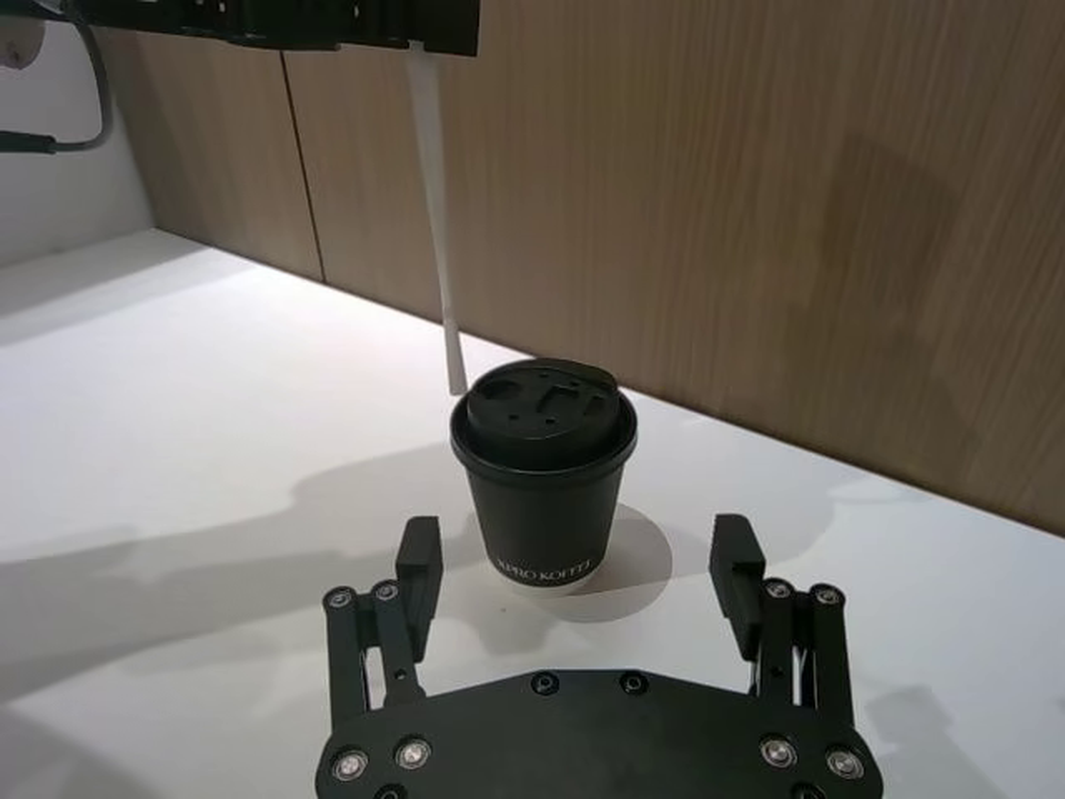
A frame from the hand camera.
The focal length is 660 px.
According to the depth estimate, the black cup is 289 mm from the camera.
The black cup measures 70 mm across.
